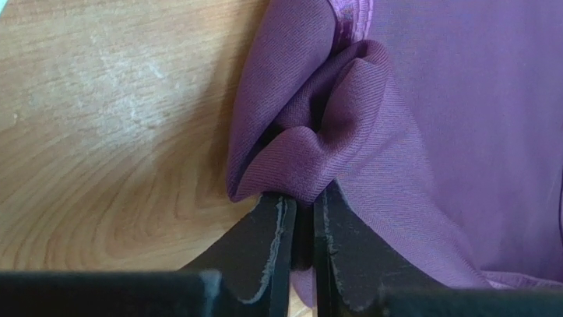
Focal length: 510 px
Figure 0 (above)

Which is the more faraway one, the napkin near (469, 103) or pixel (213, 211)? the napkin near (469, 103)
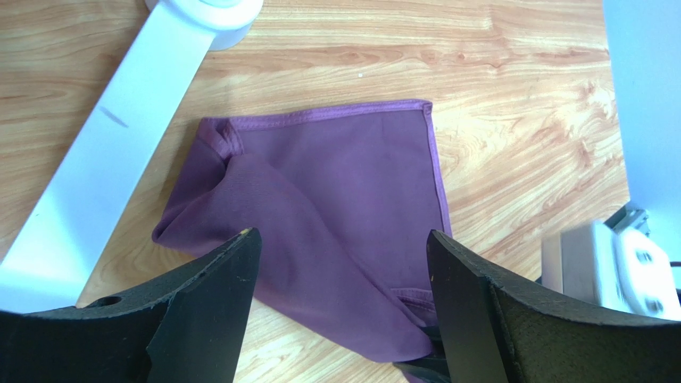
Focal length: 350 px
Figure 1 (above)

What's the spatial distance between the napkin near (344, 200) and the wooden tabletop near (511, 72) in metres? approximately 0.274 meters
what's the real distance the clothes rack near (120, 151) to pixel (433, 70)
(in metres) approximately 0.256 meters
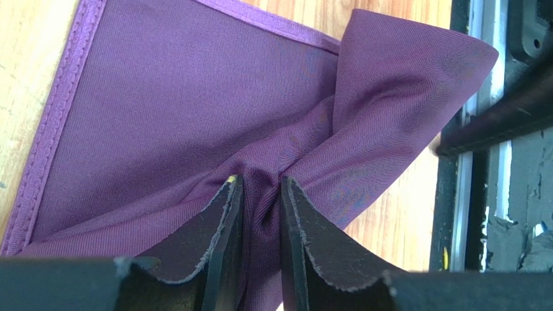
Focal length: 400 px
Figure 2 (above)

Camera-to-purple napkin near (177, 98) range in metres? approximately 0.154 meters
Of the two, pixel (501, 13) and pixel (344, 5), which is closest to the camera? pixel (344, 5)
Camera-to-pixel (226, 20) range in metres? approximately 0.166 meters
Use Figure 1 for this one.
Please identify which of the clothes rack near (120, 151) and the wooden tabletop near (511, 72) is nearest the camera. the clothes rack
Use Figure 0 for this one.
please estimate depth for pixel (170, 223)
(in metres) approximately 0.145 meters
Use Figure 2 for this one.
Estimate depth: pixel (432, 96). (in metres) approximately 0.155 meters
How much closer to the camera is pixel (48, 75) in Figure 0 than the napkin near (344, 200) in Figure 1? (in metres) 0.129 meters
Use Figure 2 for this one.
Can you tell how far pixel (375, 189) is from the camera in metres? approximately 0.166 meters
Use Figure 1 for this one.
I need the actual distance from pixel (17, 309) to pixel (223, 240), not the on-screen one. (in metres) approximately 0.082 meters
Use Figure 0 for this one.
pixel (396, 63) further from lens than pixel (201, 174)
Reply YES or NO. YES
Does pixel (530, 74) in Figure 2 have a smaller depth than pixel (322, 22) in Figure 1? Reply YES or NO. YES
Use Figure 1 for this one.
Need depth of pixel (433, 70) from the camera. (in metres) approximately 0.311 meters
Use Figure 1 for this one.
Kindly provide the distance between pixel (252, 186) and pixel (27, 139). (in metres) approximately 0.101 meters
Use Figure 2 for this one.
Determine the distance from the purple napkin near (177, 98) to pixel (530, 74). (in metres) approximately 0.124 meters
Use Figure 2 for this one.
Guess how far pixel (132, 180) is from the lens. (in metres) approximately 0.145 meters
